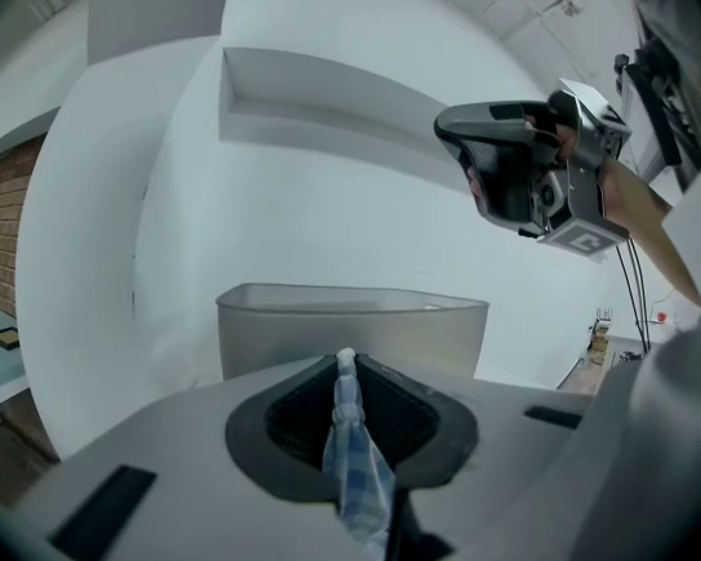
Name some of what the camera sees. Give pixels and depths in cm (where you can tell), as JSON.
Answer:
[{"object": "basket", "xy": [352, 330]}, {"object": "cloth", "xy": [352, 464]}, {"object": "white wall", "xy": [352, 168], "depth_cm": 45.0}]

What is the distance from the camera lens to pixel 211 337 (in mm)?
357

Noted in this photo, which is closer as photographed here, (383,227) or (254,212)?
(254,212)

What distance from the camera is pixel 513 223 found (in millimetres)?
149

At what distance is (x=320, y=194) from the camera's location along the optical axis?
1.398 feet

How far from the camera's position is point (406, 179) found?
504 millimetres

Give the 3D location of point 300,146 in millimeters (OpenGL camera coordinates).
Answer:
(-120, 327, -403)

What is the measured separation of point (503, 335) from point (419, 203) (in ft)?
2.184

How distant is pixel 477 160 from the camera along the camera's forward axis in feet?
0.459

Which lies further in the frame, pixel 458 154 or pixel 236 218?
pixel 236 218

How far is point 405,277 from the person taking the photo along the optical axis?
1.678ft

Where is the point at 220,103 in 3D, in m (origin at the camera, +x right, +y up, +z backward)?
(-0.287, 0.390, -0.281)

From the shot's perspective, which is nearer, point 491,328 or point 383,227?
point 383,227

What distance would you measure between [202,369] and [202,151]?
46.8cm

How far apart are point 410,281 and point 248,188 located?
1.522ft

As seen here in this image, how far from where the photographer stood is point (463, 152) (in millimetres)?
149

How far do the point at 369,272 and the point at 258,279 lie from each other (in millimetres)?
258

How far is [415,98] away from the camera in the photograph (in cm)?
35.3
